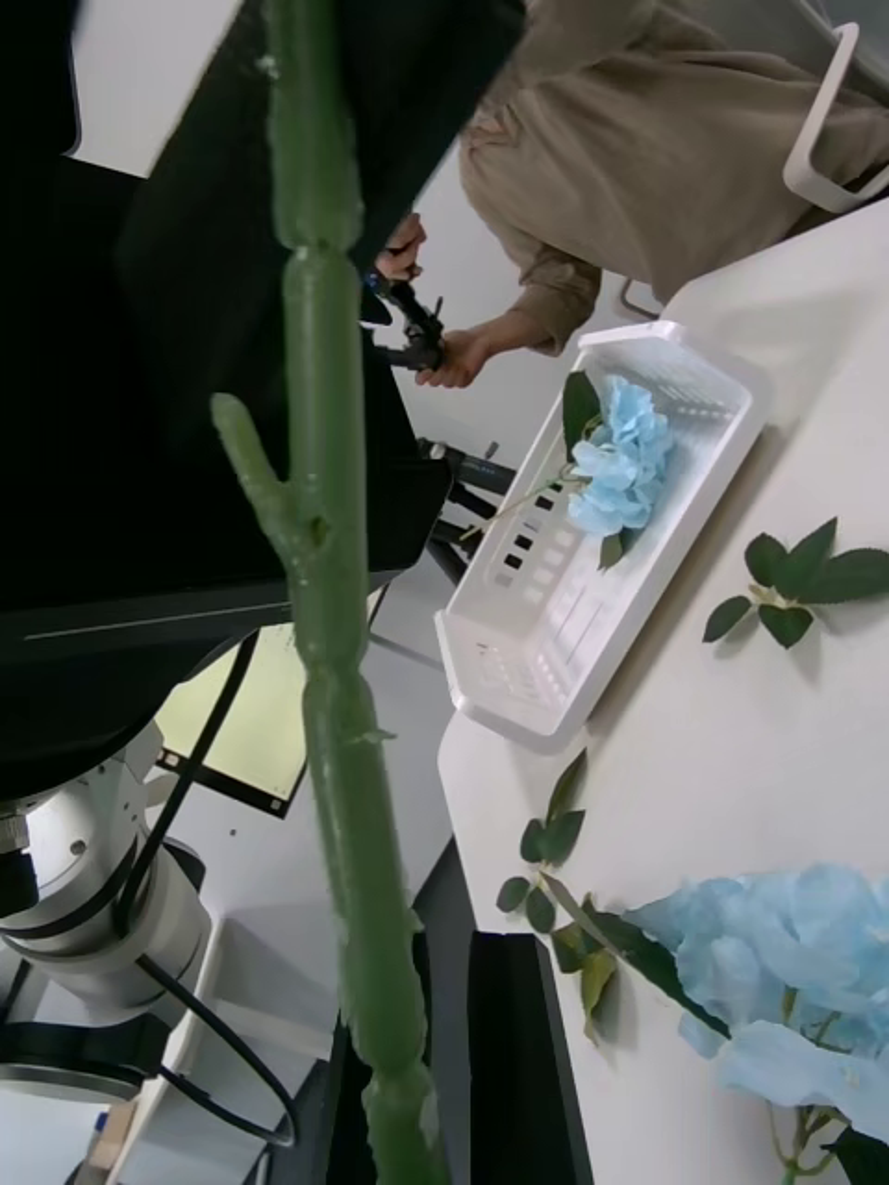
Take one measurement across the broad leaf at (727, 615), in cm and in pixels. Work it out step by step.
Real size ≈ 4.2 cm
Edges: (703, 640), (745, 598)
Size in pixels = √((745 − 703)² + (640 − 598)²) = 59 px
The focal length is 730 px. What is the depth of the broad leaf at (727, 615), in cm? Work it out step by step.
Depth = focal length × real size / size in pixels = 730 × 4.2 / 59 = 52.0 cm
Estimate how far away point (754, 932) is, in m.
0.261
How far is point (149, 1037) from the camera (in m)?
0.359
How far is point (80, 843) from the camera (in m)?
0.297
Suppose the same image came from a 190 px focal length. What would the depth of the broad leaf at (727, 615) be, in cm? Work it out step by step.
Depth = focal length × real size / size in pixels = 190 × 4.2 / 59 = 13.5 cm
